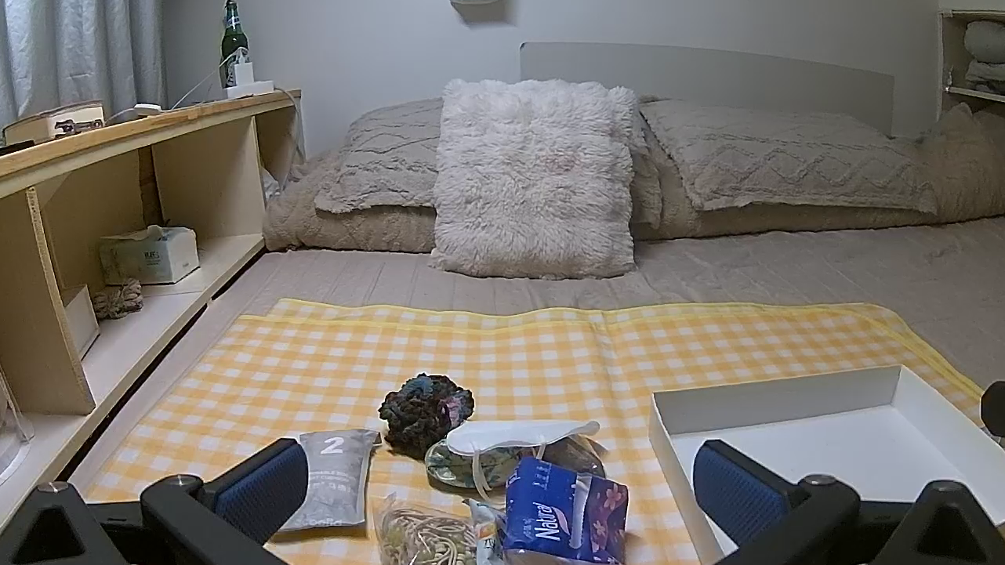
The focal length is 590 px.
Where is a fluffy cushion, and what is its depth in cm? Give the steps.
Location: (534, 165)
Edge pixels: (436, 177), (630, 180)
Size in pixels = sqrt((630 - 436)^2 + (180 - 177)^2) = 194 px
Actual size ≈ 35.0 cm
Depth = focal length * actual size / size in pixels = 590 * 35.0 / 194 = 106.4 cm
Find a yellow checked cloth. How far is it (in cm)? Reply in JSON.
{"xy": [303, 367], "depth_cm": 69.7}
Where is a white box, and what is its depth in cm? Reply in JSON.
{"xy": [155, 254], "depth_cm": 85.8}
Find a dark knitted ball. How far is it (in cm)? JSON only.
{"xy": [429, 406], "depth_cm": 55.7}
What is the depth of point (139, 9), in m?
1.043
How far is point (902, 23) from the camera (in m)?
1.346
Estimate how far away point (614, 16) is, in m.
1.342
